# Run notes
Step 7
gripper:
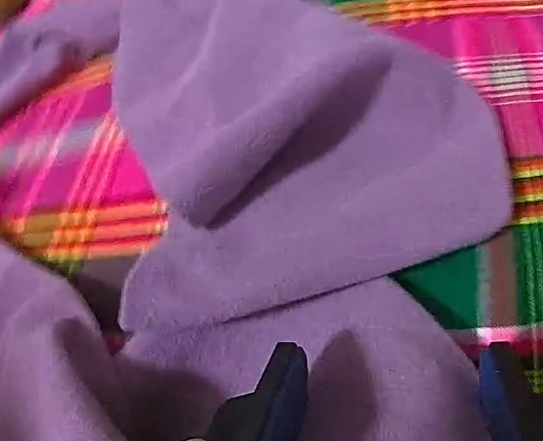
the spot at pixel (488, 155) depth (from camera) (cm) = 16
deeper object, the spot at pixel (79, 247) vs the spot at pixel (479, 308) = spot at pixel (79, 247)
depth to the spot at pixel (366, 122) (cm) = 17
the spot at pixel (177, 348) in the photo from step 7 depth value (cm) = 16
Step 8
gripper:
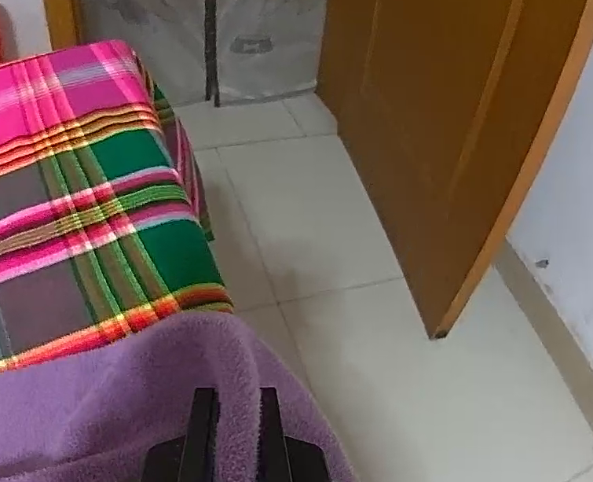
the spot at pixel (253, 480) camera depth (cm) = 8
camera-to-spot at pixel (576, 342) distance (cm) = 94
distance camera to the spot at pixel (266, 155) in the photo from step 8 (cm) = 143
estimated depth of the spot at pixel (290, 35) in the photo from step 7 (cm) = 20
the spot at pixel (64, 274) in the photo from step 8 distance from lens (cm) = 17
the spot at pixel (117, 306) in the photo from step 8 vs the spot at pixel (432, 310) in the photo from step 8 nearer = spot at pixel (117, 306) in the photo from step 8
